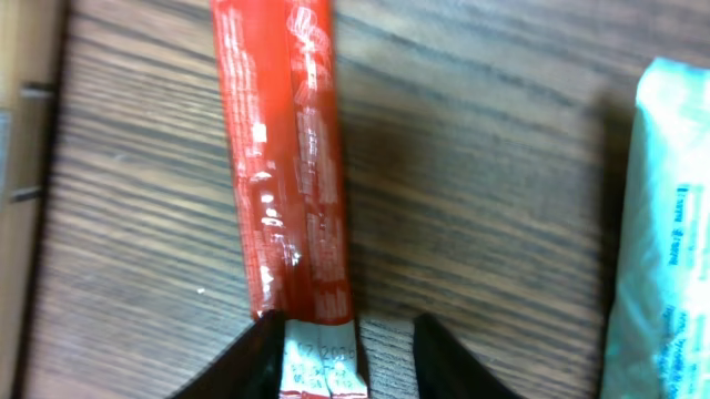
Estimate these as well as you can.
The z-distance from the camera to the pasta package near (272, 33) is 89 mm.
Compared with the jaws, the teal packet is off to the right.
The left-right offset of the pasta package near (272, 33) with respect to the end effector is 20 mm to the left.
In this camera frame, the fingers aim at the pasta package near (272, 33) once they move up.
